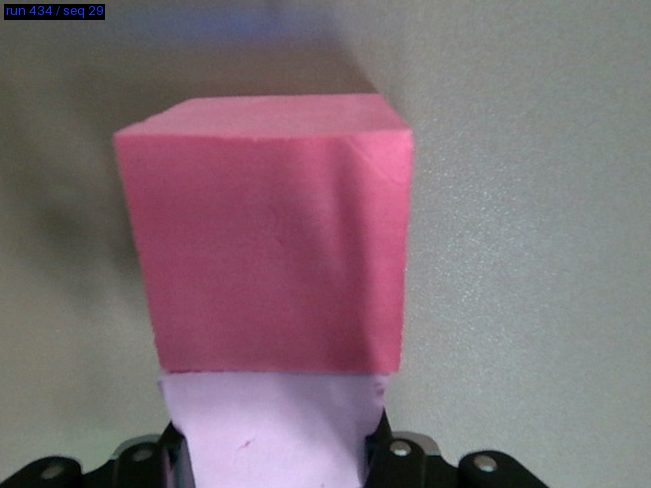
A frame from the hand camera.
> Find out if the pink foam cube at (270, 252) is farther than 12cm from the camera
no
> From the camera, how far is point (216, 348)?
10.6cm
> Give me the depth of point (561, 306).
17.4cm
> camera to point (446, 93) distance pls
14.4cm
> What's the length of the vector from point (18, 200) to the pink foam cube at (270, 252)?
11.9cm
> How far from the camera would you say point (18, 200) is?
16.1cm
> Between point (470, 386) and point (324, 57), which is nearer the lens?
point (324, 57)
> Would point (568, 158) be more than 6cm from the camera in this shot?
yes
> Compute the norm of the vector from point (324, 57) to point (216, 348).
9.1cm
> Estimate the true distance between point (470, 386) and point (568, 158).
9.6cm
